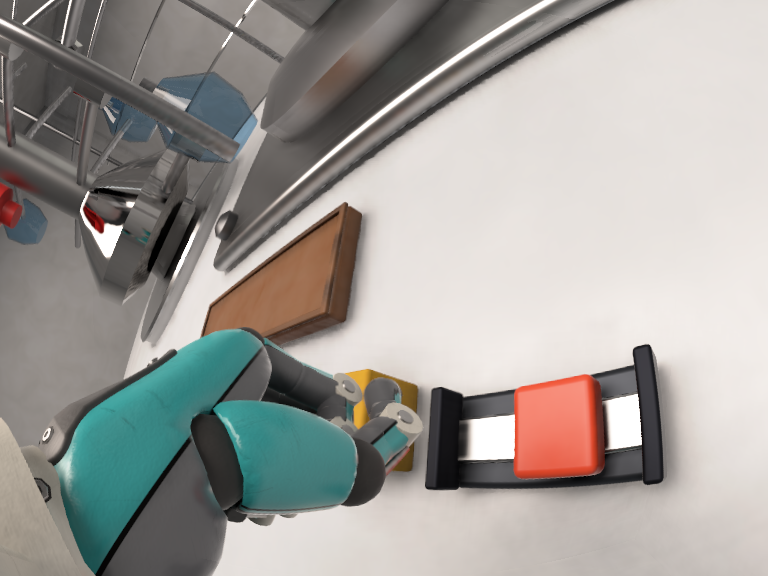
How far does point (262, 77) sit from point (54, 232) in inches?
128.90

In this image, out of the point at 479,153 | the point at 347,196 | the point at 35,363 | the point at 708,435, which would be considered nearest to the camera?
the point at 708,435

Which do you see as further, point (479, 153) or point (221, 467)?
point (479, 153)

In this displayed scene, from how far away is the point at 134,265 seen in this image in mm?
1053

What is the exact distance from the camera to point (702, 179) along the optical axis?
0.132 metres

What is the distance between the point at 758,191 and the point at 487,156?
7.58 inches

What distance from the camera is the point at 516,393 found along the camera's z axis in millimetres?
145

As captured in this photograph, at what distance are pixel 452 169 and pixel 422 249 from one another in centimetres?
7.4

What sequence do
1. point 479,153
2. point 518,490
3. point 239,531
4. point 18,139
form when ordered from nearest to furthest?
point 518,490, point 479,153, point 239,531, point 18,139

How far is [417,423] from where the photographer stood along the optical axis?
90 millimetres

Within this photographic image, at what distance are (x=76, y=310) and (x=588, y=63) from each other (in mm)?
5055

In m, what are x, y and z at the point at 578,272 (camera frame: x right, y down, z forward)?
(0.101, -0.008, 0.174)

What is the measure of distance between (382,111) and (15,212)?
1.509m

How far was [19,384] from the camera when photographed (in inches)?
104.15

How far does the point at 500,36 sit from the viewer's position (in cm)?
26.7

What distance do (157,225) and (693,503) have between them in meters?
1.354

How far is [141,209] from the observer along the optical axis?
1.021 meters

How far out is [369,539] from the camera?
0.198 m

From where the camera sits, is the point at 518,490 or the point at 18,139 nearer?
the point at 518,490

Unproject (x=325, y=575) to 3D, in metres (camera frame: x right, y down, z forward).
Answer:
(-0.042, 0.206, 0.208)

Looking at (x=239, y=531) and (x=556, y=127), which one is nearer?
(x=556, y=127)

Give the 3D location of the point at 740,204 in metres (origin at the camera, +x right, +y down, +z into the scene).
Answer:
(0.167, -0.039, 0.114)

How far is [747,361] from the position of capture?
0.095m
